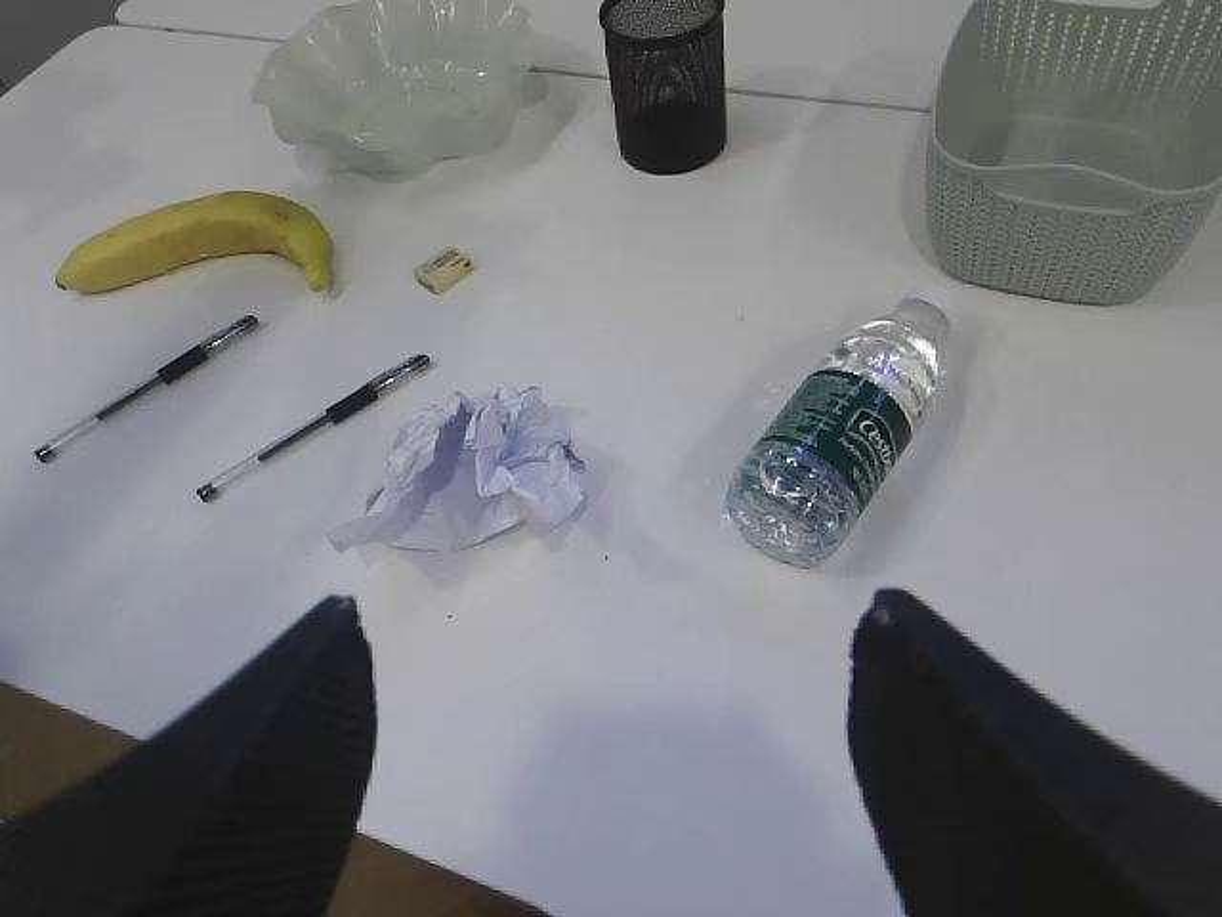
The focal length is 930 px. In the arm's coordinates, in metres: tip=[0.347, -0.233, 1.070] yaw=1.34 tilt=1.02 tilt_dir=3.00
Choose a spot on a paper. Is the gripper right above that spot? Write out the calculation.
Paper: pixel (478, 467)
Spot straight below the gripper: (698, 910)
Error right in the image ≈ -0.087 m
Error up in the image ≈ 0.179 m
Image right, in the arm's axes = (cos(yaw), sin(yaw)) = (cos(1.34), sin(1.34)) = (0.229, 0.973)
Image up, in the arm's axes = (-sin(yaw), cos(yaw)) = (-0.973, 0.229)
Move = error right · image right + error up · image up = -0.087 · (0.229, 0.973) + 0.179 · (-0.973, 0.229) = (-0.194, -0.044) m
Target = tip + move = (0.347, -0.233) + (-0.194, -0.044) = (0.153, -0.277) m
Length of the move = √((-0.194)² + (-0.044)²) = 0.199 m
Lined up (within 0.02 m)? 0.199 ≥ 0.02, so no
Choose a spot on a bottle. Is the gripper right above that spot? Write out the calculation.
Bottle: pixel (808, 478)
Spot straight below the gripper: (698, 910)
Error right in the image ≈ 0.063 m
Error up in the image ≈ 0.168 m
Image right, in the arm's axes = (cos(yaw), sin(yaw)) = (cos(1.34), sin(1.34)) = (0.229, 0.973)
Image up, in the arm's axes = (-sin(yaw), cos(yaw)) = (-0.973, 0.229)
Move = error right · image right + error up · image up = 0.063 · (0.229, 0.973) + 0.168 · (-0.973, 0.229) = (-0.149, 0.100) m
Target = tip + move = (0.347, -0.233) + (-0.149, 0.100) = (0.198, -0.133) m
Length of the move = √((-0.149)² + 0.100²) = 0.179 m
Lined up (within 0.02 m)? 0.179 ≥ 0.02, so no
